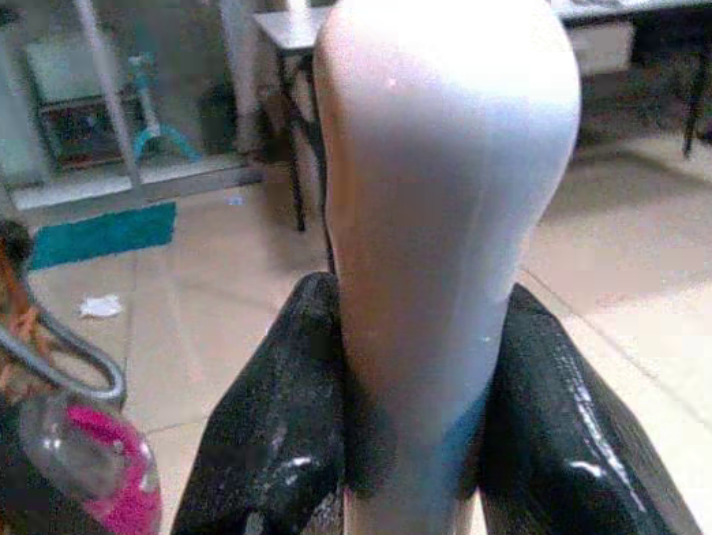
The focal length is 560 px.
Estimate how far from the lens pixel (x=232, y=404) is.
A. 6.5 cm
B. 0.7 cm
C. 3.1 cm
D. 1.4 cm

A.

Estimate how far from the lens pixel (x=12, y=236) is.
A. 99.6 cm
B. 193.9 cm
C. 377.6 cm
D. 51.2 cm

A.

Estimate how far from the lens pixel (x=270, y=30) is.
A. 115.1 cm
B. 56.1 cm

A.

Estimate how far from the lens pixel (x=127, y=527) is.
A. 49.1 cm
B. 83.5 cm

B.

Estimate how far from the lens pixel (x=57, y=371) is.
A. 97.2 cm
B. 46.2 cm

A.

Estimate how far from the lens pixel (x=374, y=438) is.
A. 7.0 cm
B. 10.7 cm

A.

